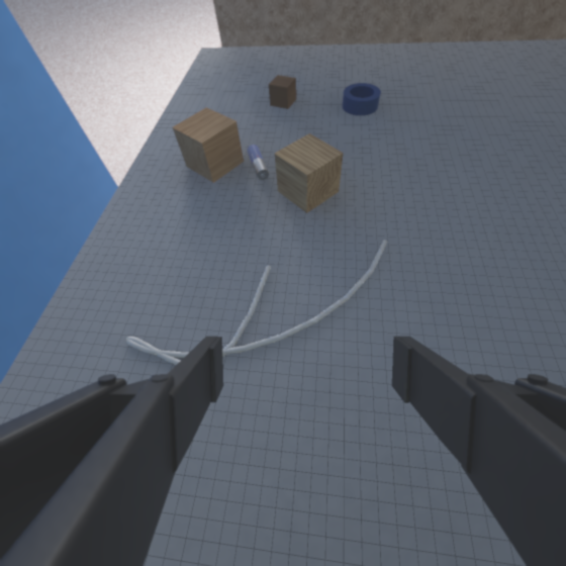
From the end effector fingertips to the cube at (282, 91) it is 40.5 centimeters.
From the end effector fingertips to the roll of tape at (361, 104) it is 38.6 centimeters.
From the end effector fingertips to the cube at (209, 144) it is 27.1 centimeters.
From the end effector fingertips to the battery it is 27.4 centimeters.
From the end effector fingertips to the spot at pixel (252, 520) it is 11.7 centimeters.
